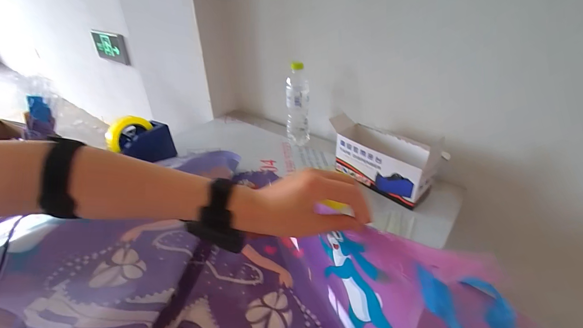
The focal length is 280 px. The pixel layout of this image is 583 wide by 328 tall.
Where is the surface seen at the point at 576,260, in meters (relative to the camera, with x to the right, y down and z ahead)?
(0.950, 0.322, 0.919)

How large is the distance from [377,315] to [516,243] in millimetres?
1015

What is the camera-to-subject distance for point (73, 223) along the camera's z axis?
1.412ft

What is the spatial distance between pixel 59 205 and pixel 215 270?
24.9cm

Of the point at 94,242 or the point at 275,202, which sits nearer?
the point at 275,202

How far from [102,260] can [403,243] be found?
413mm

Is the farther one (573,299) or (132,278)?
(573,299)

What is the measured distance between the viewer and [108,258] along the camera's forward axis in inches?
15.97

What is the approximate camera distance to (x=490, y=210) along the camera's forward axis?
1037 millimetres

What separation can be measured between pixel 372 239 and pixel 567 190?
1005 millimetres

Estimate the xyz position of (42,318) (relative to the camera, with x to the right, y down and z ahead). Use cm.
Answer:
(-28.8, 17.9, 31.8)

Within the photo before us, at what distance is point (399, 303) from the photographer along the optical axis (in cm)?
29.4

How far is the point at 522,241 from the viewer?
3.316 ft

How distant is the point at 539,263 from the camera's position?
98.9 centimetres

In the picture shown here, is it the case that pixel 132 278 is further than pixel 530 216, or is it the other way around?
pixel 530 216

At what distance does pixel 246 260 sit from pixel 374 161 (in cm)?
32.6

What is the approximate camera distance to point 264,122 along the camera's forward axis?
980 mm

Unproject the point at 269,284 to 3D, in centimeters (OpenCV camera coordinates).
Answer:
(-3.5, 19.0, 43.6)

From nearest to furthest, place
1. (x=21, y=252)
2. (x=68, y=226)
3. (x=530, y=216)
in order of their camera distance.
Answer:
(x=21, y=252) < (x=68, y=226) < (x=530, y=216)

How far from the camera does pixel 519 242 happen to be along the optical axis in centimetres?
101.6

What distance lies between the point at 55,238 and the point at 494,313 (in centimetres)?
63.4

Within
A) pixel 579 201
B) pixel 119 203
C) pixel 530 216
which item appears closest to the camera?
pixel 119 203

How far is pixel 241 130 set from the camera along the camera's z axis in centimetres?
90.6
